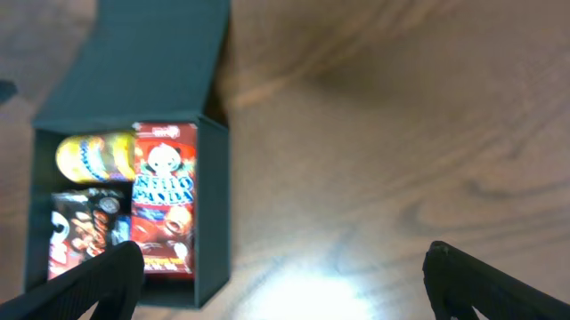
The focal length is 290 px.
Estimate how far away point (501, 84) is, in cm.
31.0
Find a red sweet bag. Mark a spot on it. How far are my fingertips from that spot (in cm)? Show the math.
Where the fingertips would meet: at (281, 264), depth ≈ 9.5 cm
Red sweet bag: at (165, 143), depth ≈ 28.0 cm
Ahead = object depth − fingertip depth = 28.0 − 9.5 = 18.5 cm
Right of the fingertips ≈ -11.3 cm
Down from the fingertips ≈ -4.9 cm
Total distance = √(ahead² + right² + down²) = √(18.5² + (-11.3)² + (-4.9)²) = 22.2 cm
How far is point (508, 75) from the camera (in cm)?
30.9
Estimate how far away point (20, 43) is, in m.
0.42
